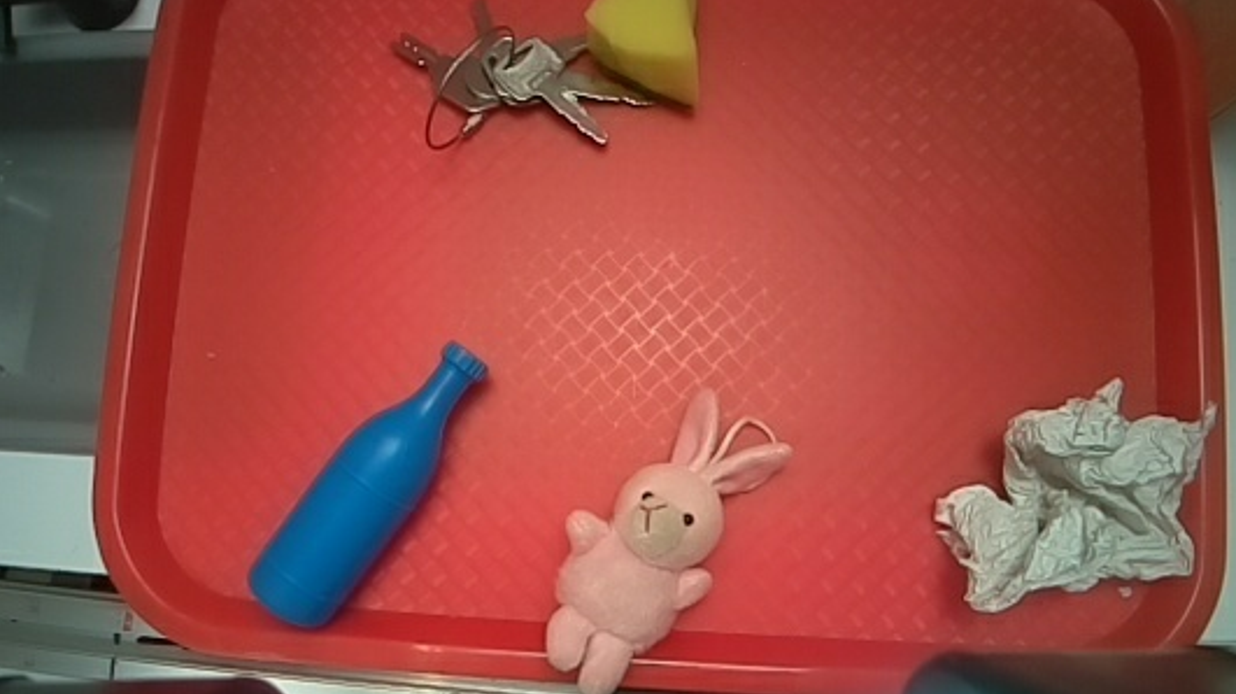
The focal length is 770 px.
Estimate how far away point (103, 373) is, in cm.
29.8
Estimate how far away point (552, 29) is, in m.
0.300
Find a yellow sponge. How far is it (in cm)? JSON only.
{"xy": [643, 40], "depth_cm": 26.9}
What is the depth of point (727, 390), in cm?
28.4
